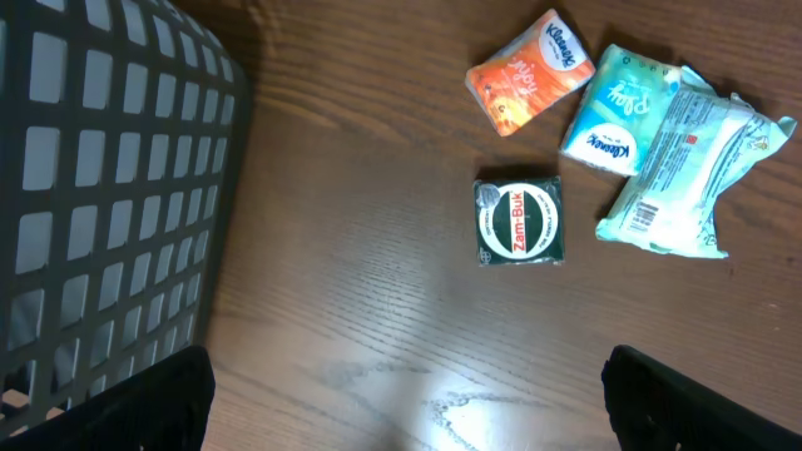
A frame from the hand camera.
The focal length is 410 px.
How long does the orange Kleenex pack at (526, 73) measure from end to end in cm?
about 7.5 centimeters
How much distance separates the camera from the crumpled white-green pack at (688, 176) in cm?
about 25.9 centimeters
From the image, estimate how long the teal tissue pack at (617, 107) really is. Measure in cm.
about 7.5 centimeters
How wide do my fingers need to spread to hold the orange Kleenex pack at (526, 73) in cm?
about 5.0 centimeters
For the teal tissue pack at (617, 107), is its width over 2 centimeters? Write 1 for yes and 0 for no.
1
